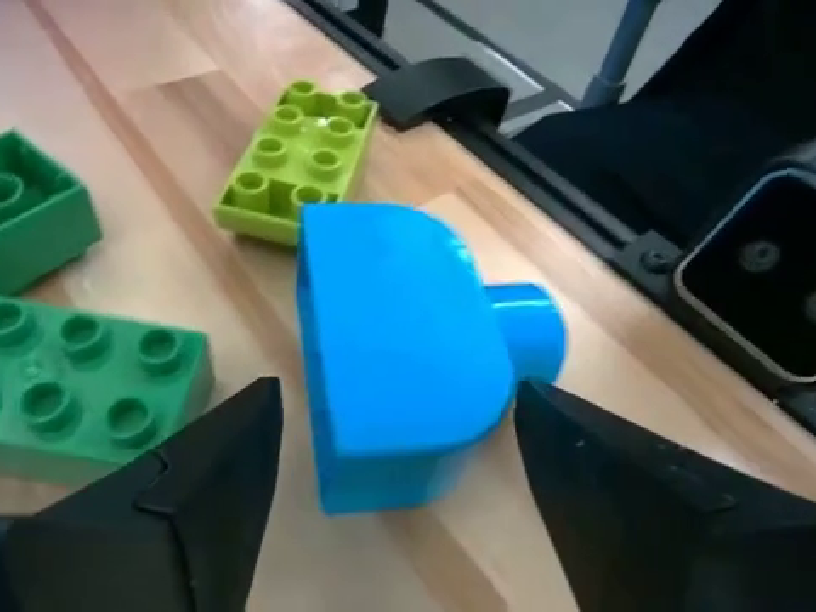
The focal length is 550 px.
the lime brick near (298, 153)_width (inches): 1.2
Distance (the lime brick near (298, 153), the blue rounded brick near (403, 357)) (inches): 3.3
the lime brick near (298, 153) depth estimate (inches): 6.3
